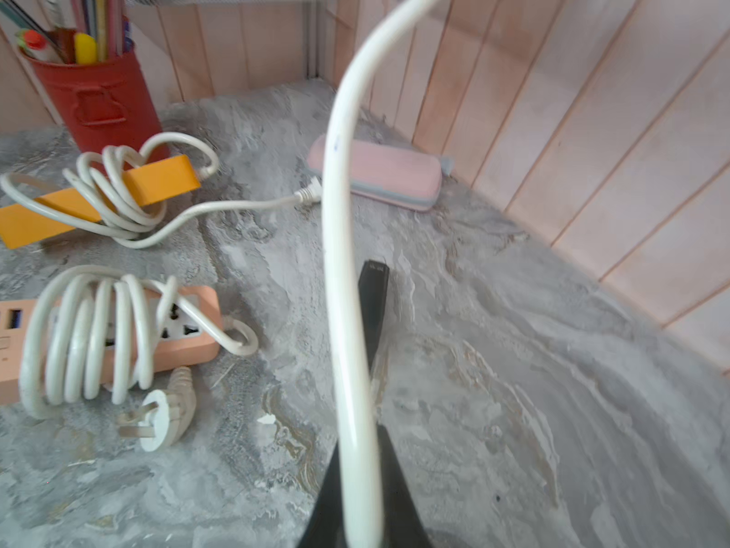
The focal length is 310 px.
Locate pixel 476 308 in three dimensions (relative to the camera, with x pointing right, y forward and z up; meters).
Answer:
(0.114, 0.316, -0.033)

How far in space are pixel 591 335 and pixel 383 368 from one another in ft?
0.73

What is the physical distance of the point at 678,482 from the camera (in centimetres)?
24.1

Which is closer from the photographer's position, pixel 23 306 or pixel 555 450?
pixel 23 306

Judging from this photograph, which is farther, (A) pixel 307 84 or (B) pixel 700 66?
(A) pixel 307 84

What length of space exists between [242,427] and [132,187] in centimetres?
22.4

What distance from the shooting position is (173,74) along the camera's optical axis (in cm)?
51.1

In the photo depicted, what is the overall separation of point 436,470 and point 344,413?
0.19 m

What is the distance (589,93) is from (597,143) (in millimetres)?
51

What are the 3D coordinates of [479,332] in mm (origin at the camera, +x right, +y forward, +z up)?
(112, 300, -53)

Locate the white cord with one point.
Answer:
[347,308]

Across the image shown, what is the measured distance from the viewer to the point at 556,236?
41.6 centimetres

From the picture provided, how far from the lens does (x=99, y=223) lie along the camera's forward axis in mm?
277

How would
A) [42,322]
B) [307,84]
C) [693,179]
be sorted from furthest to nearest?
[307,84] > [693,179] > [42,322]

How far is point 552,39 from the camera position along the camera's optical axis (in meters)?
0.34

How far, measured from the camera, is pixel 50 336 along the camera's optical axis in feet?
0.59

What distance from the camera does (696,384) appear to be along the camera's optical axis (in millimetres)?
295

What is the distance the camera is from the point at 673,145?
0.991ft
